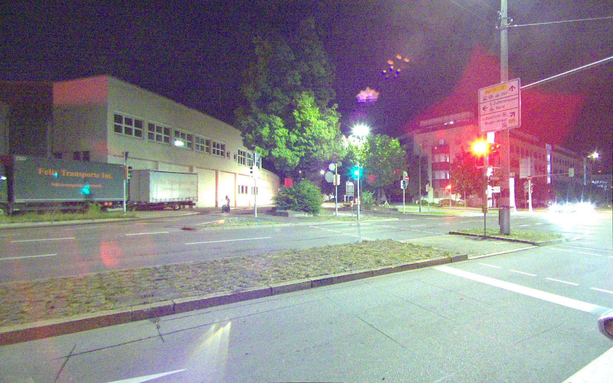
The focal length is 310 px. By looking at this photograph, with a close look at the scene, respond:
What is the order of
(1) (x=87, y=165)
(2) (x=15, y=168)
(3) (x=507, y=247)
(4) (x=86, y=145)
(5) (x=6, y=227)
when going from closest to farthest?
(3) (x=507, y=247)
(5) (x=6, y=227)
(2) (x=15, y=168)
(1) (x=87, y=165)
(4) (x=86, y=145)

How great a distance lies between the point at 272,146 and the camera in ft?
74.2

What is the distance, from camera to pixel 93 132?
28.0m

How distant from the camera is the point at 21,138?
96.3ft

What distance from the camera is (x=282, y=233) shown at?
38.1 feet

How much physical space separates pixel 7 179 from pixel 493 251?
2601 cm

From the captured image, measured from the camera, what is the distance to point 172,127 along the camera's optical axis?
34.9 metres

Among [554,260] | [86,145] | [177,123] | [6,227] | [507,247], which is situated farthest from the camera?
[177,123]

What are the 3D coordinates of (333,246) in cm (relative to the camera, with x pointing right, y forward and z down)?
(63, 788, 128)

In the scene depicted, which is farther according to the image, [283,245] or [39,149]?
[39,149]

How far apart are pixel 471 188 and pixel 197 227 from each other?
193 feet

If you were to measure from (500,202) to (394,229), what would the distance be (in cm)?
2978

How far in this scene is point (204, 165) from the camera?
40382mm

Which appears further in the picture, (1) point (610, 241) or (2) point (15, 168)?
(2) point (15, 168)

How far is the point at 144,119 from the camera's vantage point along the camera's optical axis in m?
31.3

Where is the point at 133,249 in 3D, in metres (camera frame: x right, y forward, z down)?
(-4.48, 8.04, 1.36)

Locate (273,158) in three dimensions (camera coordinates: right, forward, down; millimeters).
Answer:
(-2931, 26007, -2815)

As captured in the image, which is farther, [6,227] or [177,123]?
[177,123]

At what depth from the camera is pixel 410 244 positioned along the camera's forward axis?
860 centimetres

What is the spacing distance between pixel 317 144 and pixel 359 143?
60.7 ft

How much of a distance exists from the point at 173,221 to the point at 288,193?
9.96 meters

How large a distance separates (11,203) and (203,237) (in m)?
17.3

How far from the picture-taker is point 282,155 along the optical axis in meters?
22.1
